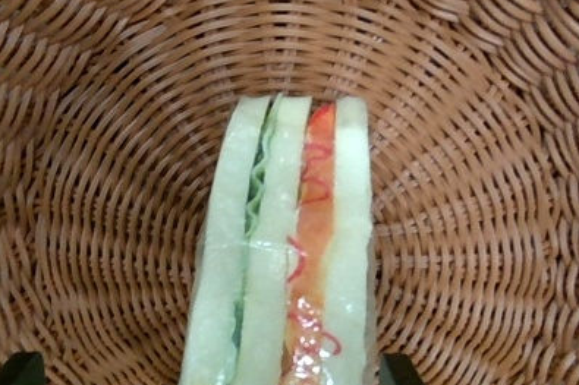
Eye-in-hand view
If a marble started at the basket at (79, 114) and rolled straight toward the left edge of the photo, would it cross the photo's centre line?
no

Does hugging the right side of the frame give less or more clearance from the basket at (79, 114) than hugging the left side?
more

